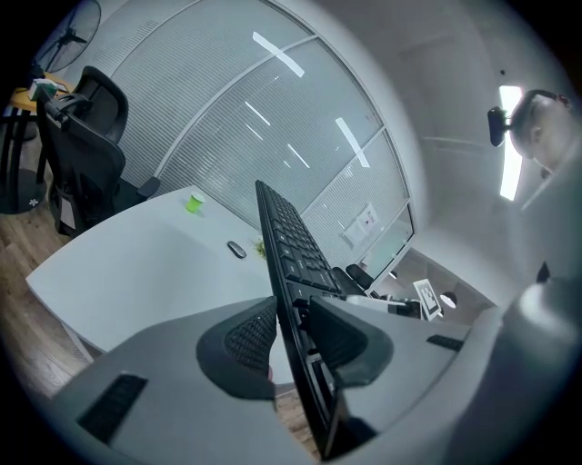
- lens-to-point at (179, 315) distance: 20.0 cm.
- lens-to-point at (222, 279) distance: 38.1 cm.
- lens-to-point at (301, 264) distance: 14.0 cm.
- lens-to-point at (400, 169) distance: 121.3 cm.
